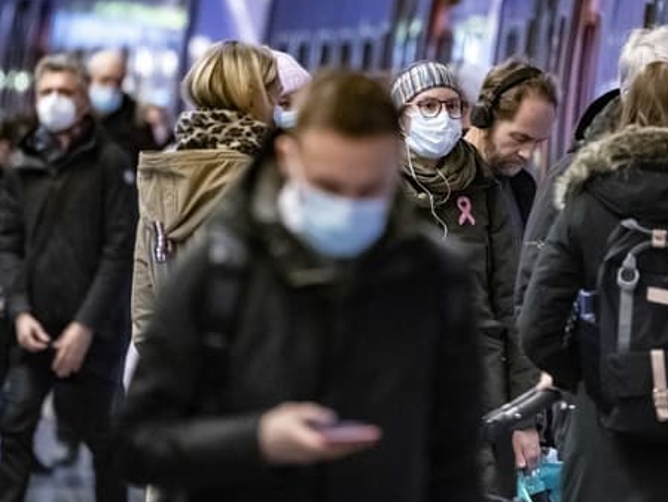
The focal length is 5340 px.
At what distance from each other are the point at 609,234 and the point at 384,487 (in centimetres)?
348

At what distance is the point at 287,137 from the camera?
24.4ft

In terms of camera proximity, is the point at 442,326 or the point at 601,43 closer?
the point at 442,326

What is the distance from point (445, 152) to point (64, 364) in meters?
4.07

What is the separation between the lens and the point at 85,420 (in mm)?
17627

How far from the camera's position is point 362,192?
284 inches

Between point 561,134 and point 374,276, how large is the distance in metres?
16.2

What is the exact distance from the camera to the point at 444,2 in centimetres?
2862

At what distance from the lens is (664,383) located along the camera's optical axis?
10.7 m

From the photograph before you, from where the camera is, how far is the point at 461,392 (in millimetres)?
7729

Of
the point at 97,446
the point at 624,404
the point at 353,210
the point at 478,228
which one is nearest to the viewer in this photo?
the point at 353,210

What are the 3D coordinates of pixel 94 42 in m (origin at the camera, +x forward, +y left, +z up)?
(45.87, 2.06, 1.79)

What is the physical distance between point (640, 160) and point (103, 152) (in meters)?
6.86

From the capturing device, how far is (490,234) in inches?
529

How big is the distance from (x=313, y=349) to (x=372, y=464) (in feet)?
0.71

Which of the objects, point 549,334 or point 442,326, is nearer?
point 442,326

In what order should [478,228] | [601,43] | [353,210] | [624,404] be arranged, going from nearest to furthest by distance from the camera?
[353,210] → [624,404] → [478,228] → [601,43]

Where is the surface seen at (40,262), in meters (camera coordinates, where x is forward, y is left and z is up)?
(17.39, 0.95, -0.04)

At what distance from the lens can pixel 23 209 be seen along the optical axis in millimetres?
17584

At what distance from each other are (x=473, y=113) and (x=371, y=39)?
17.5 m

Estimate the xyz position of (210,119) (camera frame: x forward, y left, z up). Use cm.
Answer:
(1184, 27, 29)

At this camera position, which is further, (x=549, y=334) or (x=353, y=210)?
(x=549, y=334)

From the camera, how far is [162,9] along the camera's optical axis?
1744 inches
